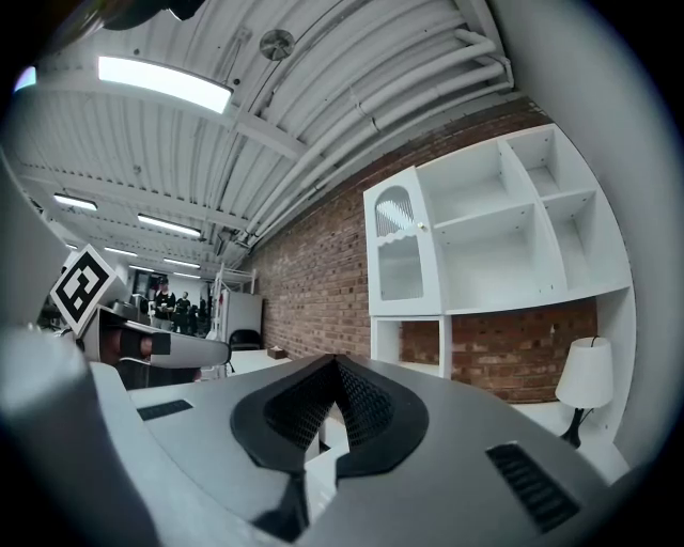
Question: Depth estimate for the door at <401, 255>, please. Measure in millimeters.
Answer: 627 millimeters

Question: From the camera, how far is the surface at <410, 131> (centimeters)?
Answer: 98.8 centimeters

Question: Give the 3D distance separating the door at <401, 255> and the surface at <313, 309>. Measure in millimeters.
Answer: 1049 millimeters

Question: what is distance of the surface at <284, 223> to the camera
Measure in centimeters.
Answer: 228.3 centimeters

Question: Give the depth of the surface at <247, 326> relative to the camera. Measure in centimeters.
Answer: 200.0 centimeters

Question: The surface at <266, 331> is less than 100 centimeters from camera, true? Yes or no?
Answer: No

